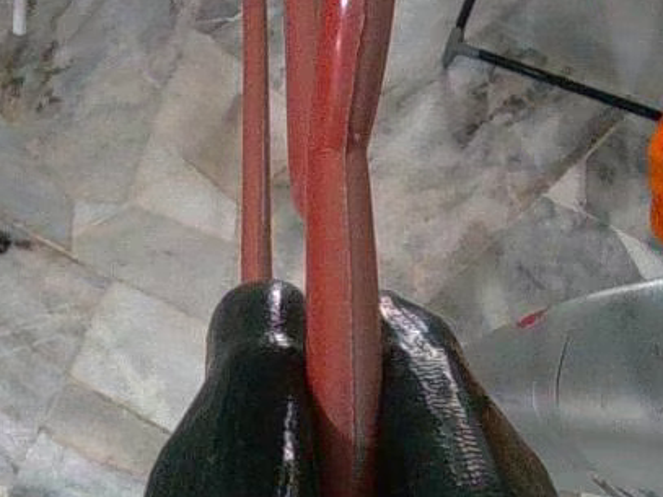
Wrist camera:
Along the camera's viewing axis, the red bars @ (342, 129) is 75 mm out.
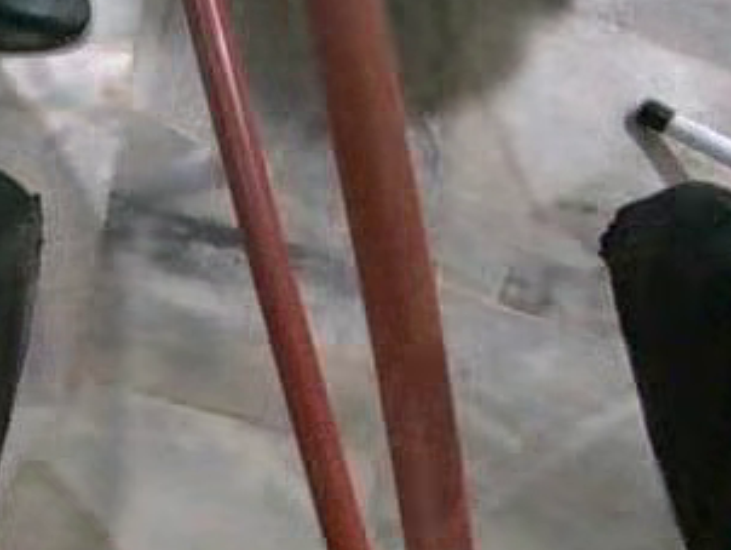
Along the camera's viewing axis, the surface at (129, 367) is 828 mm out.
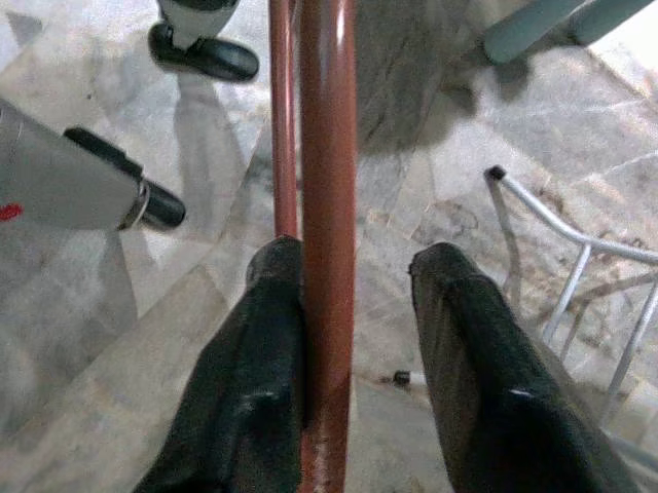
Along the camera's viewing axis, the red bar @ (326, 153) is 72 mm out.
